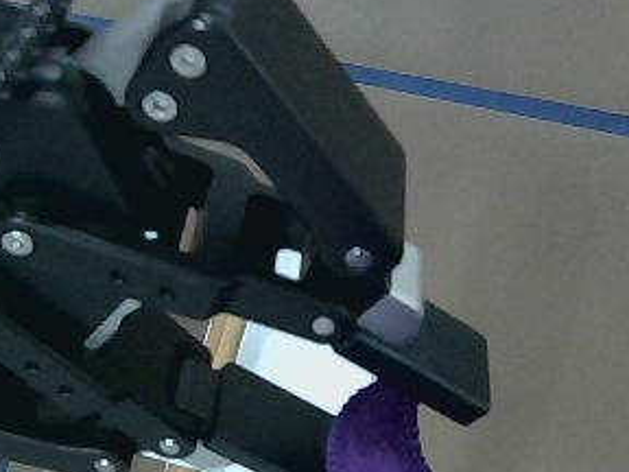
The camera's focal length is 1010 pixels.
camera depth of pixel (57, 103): 170 millimeters.
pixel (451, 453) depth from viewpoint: 485 millimeters.
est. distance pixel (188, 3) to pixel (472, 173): 375 millimeters.
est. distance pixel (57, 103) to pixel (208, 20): 33 millimeters.
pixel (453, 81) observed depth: 537 millimeters.
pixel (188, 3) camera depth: 157 millimeters.
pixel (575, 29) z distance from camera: 510 millimeters.
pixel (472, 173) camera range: 518 millimeters.
